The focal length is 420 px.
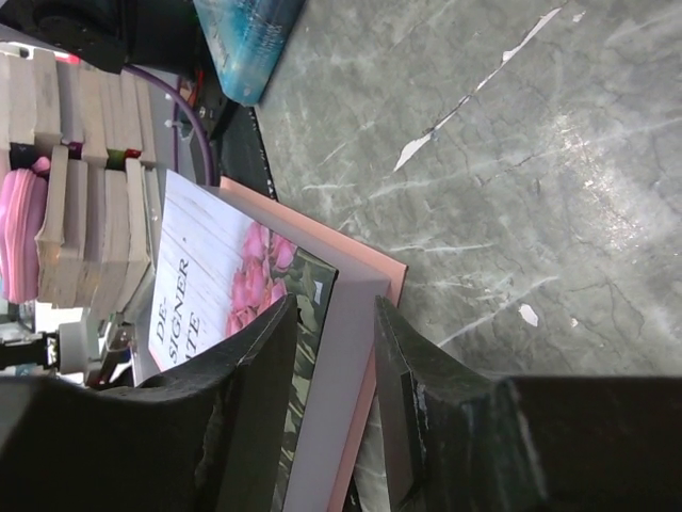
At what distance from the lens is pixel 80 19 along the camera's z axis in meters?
0.30

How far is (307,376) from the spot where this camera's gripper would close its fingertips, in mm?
44

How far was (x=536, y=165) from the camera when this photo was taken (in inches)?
5.60

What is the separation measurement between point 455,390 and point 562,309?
85 mm

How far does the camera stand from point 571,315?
13.3cm

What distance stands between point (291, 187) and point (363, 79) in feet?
0.29

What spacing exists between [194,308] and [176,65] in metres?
0.23

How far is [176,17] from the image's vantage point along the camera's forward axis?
355 mm

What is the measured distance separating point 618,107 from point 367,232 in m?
0.12

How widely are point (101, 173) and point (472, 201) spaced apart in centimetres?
51.5

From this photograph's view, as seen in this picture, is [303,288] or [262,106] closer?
[303,288]

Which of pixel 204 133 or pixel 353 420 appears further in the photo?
pixel 204 133

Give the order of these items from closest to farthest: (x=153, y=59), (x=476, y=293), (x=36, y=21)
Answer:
(x=476, y=293)
(x=36, y=21)
(x=153, y=59)

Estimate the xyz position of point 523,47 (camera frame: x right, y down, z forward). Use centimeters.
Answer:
(6.1, -7.2, 14.5)

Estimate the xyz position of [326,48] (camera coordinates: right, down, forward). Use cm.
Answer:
(-1.3, -11.9, 24.2)

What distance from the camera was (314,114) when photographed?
0.827 ft

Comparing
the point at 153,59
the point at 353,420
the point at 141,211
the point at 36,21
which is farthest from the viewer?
the point at 141,211

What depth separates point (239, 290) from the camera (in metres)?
0.23

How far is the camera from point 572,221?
5.21 inches

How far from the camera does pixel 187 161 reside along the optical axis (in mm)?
447

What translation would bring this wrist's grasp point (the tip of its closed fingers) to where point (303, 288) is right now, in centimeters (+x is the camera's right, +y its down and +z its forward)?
(-1.4, -0.4, 2.8)

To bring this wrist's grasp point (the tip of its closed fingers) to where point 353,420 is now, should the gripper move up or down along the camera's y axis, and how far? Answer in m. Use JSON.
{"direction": "down", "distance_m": 0.064}

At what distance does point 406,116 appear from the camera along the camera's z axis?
19.1cm

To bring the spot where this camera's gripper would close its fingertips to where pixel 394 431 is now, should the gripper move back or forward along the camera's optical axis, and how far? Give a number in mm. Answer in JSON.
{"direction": "back", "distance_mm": 66}

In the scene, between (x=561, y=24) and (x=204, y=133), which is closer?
(x=561, y=24)

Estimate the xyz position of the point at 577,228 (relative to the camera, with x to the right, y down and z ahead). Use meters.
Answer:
(0.072, -0.008, 0.132)

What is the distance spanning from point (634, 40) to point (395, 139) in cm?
9.9
